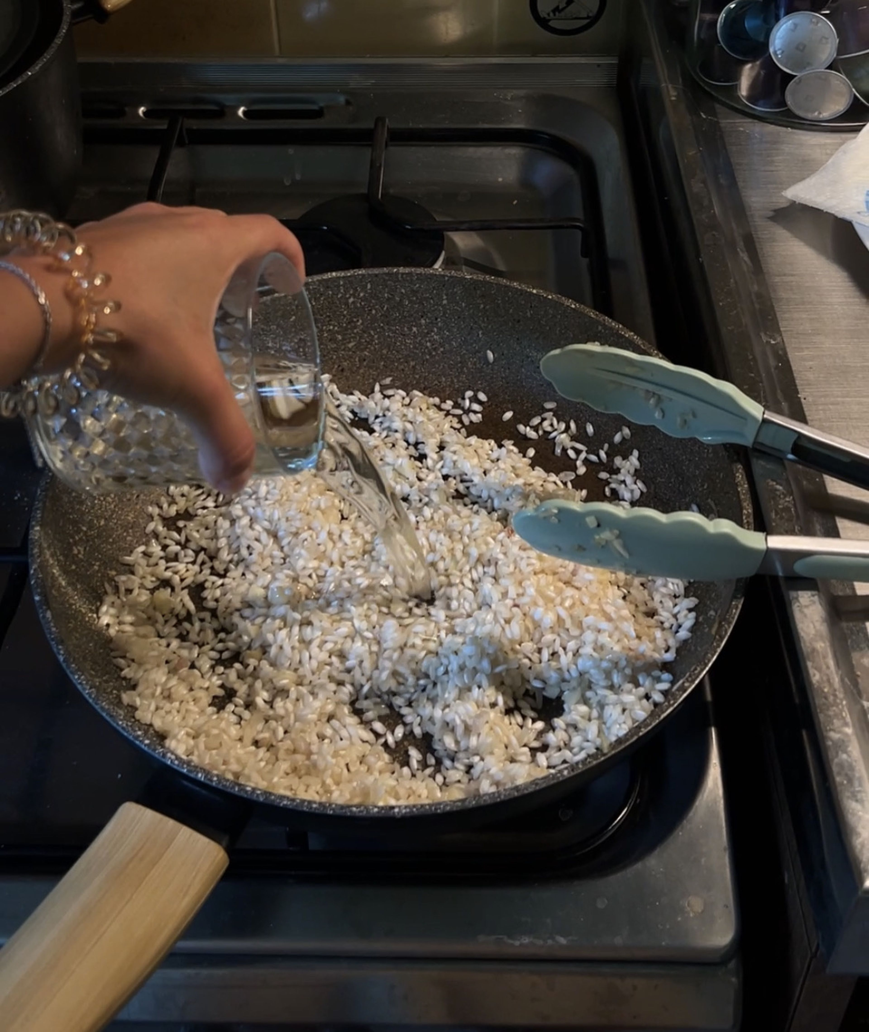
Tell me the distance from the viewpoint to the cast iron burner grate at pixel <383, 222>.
It's 68.2 centimeters away.

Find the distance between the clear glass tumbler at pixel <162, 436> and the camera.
50.7 centimeters.

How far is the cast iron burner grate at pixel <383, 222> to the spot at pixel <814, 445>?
Estimated: 25.0 centimeters.

